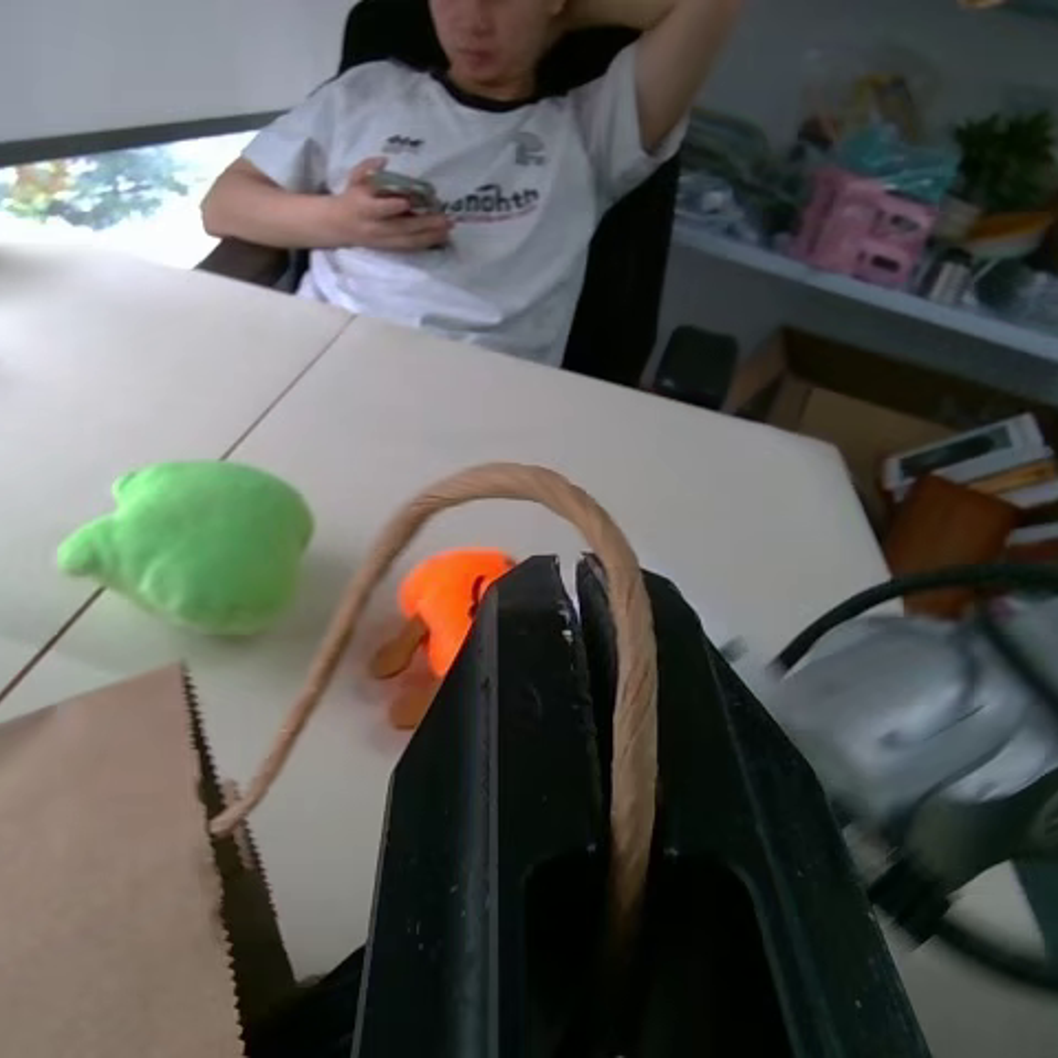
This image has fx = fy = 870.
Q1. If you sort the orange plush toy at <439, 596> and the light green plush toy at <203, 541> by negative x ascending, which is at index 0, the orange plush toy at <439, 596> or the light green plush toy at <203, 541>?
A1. the orange plush toy

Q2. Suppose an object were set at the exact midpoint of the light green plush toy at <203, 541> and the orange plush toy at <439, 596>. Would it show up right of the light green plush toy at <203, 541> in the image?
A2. yes

